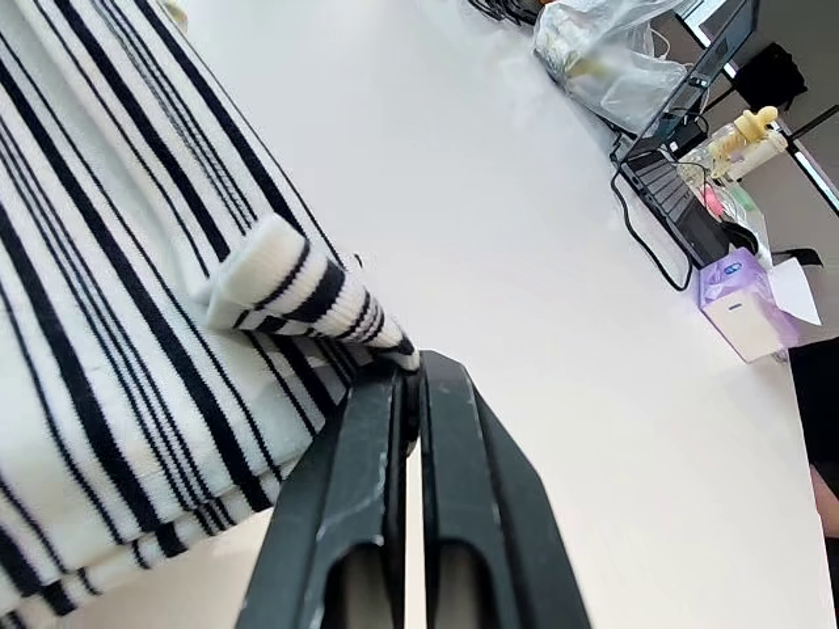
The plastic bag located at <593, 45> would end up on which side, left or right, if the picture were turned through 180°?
left
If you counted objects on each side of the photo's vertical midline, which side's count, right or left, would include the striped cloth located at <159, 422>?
left
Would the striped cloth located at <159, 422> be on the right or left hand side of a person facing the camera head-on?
right
